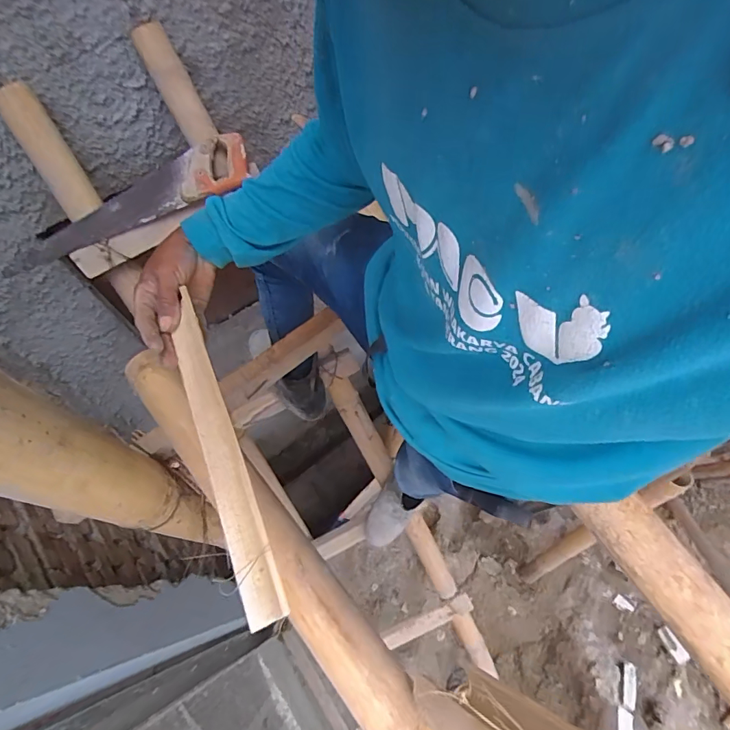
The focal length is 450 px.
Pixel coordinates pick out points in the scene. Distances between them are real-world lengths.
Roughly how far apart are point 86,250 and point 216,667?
1.169m

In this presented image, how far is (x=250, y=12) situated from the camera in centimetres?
88.4

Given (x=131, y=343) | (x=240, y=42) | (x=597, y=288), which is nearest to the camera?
(x=597, y=288)

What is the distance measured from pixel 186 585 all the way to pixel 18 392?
1.030m

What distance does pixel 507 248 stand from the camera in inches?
7.77

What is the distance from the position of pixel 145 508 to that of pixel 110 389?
3.508 feet

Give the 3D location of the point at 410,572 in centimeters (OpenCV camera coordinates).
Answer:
(21.5, 98.5, 215.2)

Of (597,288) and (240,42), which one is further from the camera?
(240,42)

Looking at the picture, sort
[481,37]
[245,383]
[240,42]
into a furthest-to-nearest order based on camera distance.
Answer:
[240,42], [245,383], [481,37]

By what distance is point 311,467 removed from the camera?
107.54 inches

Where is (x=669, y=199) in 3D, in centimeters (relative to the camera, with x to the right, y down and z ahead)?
(9.5, -5.2, 14.3)

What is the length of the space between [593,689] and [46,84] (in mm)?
2559

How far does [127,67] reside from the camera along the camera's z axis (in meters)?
0.838

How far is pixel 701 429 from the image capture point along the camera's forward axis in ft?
0.686

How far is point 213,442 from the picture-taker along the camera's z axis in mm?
426

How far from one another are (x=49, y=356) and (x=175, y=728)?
931 millimetres

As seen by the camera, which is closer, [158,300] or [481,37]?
[481,37]

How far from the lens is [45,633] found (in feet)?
2.055

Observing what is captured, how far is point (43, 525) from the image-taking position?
1006 millimetres

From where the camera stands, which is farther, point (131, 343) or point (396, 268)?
point (131, 343)

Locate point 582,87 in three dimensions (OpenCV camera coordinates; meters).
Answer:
(0.067, -0.086, 0.140)

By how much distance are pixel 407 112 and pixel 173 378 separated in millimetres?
526

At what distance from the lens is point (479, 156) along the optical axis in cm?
18.4
